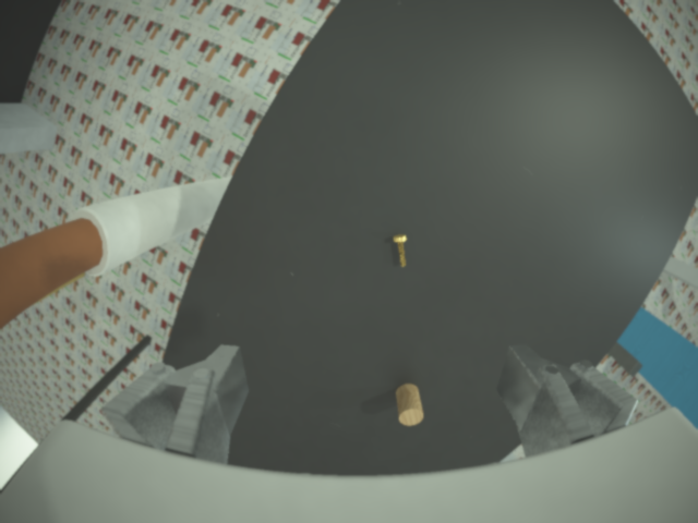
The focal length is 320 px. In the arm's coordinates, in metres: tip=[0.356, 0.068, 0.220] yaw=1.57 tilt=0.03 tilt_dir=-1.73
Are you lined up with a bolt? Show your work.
Bolt: pixel (400, 246)
Where the gripper would land: (367, 232)
Gap right in the picture ≈ 0.032 m
Gap up in the picture ≈ -0.011 m
Picture right, in the arm's axes = (cos(yaw), sin(yaw)) = (cos(1.57), sin(1.57)) = (0.001, 1.000)
Picture up, in the arm's axes = (-sin(yaw), cos(yaw)) = (-1.000, 0.001)
Move = gap right × picture right + gap up × picture up = 0.032 × (0.001, 1.000) + (-0.011) × (-1.000, 0.001) = (0.011, 0.032) m
Target = tip + move = (0.356, 0.068) + (0.011, 0.032) = (0.367, 0.100) m
Length of the move = √(0.011² + 0.032²) = 0.034 m
Lined up (within 0.02 m)? 0.034 ≥ 0.02, so no
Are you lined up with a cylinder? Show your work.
Cylinder: pixel (409, 404)
Where the gripper would land: (367, 232)
Gap right in the picture ≈ 0.053 m
Gap up in the picture ≈ -0.184 m
Picture right, in the arm's axes = (cos(yaw), sin(yaw)) = (cos(1.57), sin(1.57)) = (0.001, 1.000)
Picture up, in the arm's axes = (-sin(yaw), cos(yaw)) = (-1.000, 0.001)
Move = gap right × picture right + gap up × picture up = 0.053 × (0.001, 1.000) + (-0.184) × (-1.000, 0.001) = (0.184, 0.053) m
Target = tip + move = (0.356, 0.068) + (0.184, 0.053) = (0.540, 0.121) m
Length of the move = √(0.184² + 0.053²) = 0.191 m
Lined up (within 0.02 m)? 0.191 ≥ 0.02, so no
